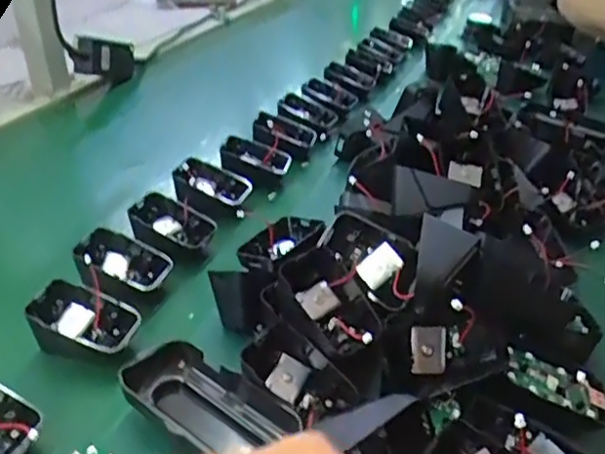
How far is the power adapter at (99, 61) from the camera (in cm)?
86.7
